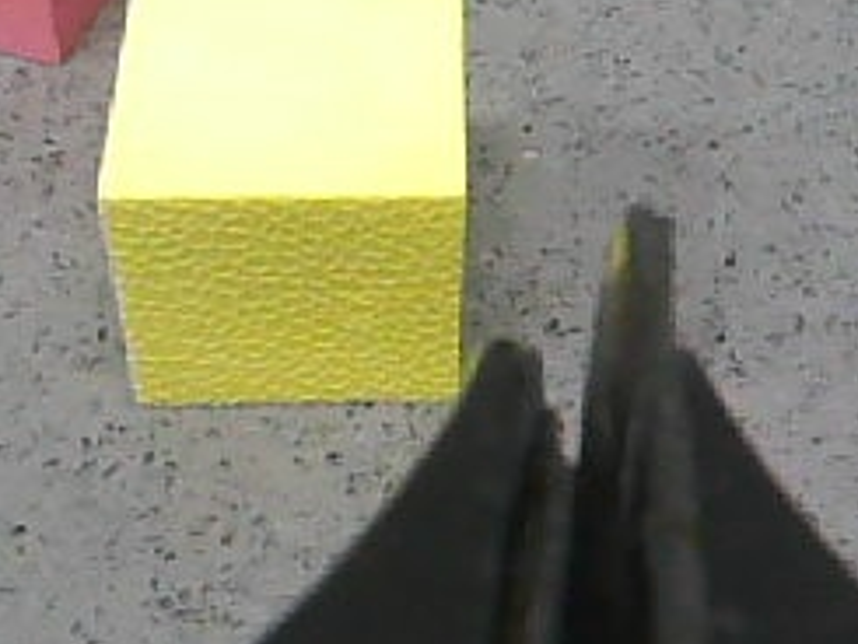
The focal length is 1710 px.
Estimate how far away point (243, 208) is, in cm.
28.3
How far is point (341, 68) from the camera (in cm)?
30.2
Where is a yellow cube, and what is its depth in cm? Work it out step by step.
Position in the image: (278, 183)
Edges: (99, 176), (464, 176)
Size in pixels = 464 - 99 = 365 px
Real size: about 5.9 cm
Depth = focal length * real size / size in pixels = 1710 * 5.9 / 365 = 27.6 cm
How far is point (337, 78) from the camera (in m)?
0.301
